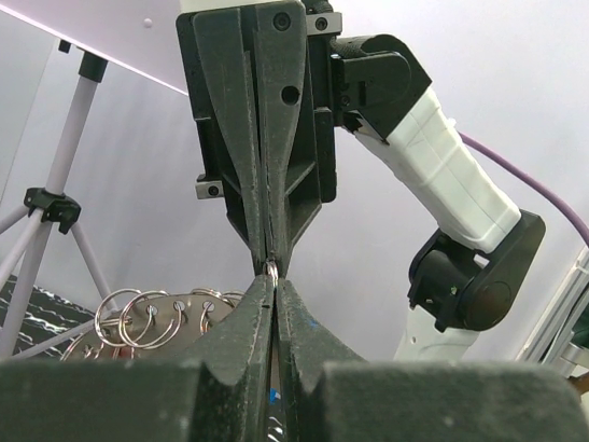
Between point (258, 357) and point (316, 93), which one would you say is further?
point (316, 93)

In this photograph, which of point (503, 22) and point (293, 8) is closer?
point (293, 8)

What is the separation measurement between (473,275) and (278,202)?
31.5cm

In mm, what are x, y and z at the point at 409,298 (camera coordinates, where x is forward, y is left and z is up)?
(476, -129, -87)

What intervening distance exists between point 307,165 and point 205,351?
0.15 meters

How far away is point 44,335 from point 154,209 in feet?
0.91

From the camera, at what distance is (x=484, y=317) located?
422 millimetres

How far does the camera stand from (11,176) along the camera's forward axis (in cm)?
80.0

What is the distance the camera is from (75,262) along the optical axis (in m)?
0.81

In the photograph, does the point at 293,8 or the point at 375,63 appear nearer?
the point at 293,8

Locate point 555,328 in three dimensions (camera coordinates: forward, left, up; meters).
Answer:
(0.749, -0.461, -0.190)

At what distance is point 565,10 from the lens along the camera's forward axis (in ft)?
2.28

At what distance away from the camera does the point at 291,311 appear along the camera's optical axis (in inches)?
4.22

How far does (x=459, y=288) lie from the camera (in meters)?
0.42

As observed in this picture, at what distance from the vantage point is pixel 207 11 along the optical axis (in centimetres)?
18.4

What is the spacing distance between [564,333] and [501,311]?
16.56 inches

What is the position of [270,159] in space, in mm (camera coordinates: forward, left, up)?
(178, 10, 26)

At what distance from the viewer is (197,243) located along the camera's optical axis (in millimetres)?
780

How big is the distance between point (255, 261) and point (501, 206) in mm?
320

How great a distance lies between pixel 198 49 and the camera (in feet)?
0.61

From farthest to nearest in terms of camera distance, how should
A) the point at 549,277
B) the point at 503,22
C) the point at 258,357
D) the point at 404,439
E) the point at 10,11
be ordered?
the point at 549,277
the point at 503,22
the point at 10,11
the point at 258,357
the point at 404,439

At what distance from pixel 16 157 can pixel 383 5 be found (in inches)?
28.72

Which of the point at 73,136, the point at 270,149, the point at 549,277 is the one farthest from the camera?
the point at 549,277
